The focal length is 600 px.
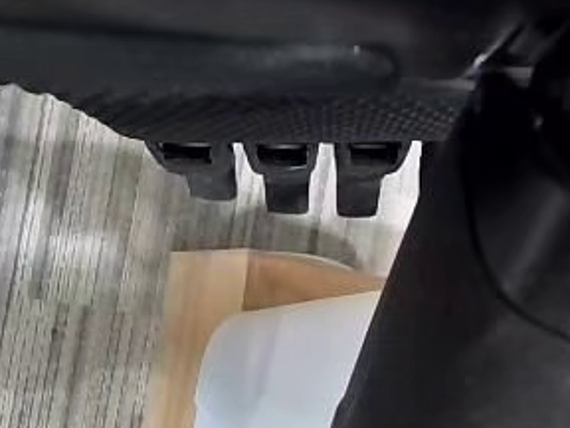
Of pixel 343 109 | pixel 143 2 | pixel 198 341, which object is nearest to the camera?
pixel 143 2

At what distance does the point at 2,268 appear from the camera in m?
0.541

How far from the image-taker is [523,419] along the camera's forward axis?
7.2cm

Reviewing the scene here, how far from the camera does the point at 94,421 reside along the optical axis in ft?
1.868

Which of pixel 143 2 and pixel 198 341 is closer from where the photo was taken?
pixel 143 2

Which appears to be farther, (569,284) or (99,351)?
(99,351)

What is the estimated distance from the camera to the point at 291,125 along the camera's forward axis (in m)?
0.095

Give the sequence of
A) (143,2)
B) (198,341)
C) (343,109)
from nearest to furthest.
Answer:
(143,2) < (343,109) < (198,341)

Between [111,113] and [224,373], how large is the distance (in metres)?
0.339

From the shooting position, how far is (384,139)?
3.95 inches

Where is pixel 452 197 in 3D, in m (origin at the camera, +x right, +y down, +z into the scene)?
(0.021, -0.002, 0.075)

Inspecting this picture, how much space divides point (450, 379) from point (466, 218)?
0.069ft

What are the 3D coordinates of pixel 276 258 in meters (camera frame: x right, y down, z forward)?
(-0.007, 0.035, 0.464)

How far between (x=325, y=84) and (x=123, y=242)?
53.9 centimetres

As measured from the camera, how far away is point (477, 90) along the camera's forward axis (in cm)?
7.4

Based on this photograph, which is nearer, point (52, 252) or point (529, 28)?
point (529, 28)

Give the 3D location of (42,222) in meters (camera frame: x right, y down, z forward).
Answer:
(-0.214, 0.010, 0.555)

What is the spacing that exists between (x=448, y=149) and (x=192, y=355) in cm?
47.1

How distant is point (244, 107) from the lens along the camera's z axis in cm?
8.8

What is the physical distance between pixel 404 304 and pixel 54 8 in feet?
0.179

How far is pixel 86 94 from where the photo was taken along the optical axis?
78mm

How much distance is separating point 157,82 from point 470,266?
43mm

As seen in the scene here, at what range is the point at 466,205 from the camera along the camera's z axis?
73 millimetres
